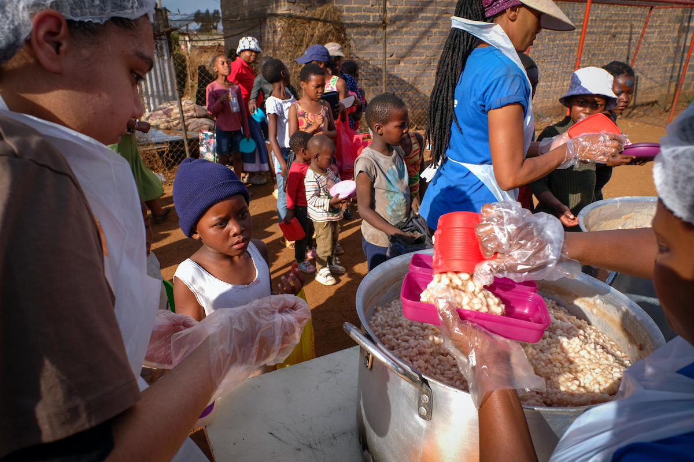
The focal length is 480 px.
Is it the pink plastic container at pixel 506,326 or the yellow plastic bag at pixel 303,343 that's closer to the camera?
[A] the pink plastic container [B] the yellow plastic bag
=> [A] the pink plastic container
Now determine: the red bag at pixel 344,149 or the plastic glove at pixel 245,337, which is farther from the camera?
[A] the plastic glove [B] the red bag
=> [B] the red bag
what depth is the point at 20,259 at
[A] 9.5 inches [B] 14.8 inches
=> [B] 14.8 inches
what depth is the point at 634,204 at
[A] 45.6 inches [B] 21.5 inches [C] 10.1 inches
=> [A] 45.6 inches
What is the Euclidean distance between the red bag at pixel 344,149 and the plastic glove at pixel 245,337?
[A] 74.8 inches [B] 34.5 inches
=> [A] 74.8 inches
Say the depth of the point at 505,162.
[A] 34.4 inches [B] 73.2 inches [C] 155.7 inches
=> [A] 34.4 inches
